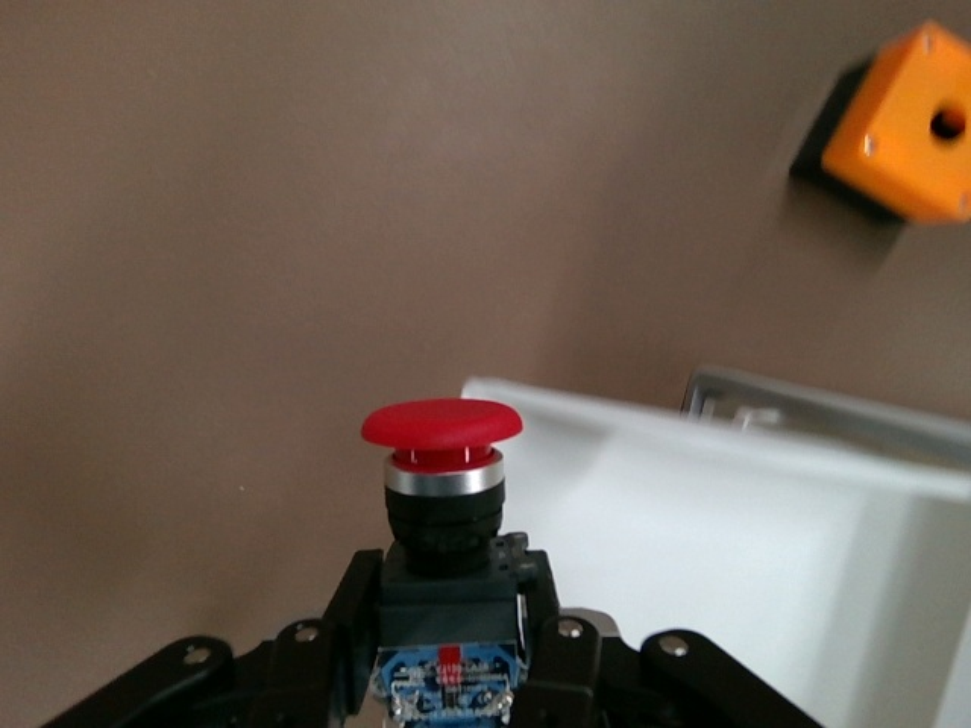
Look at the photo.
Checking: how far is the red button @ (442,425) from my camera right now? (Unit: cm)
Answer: It's about 13.8 centimetres away.
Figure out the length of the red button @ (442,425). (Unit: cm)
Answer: Approximately 3.7 centimetres.
